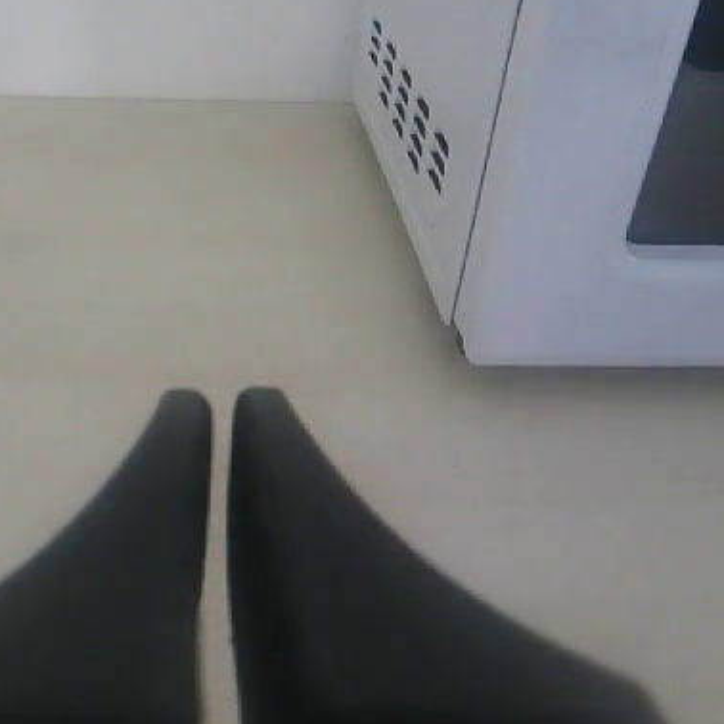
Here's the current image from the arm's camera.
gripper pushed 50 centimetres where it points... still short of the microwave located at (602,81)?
No
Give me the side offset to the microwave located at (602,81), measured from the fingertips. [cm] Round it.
13 centimetres right
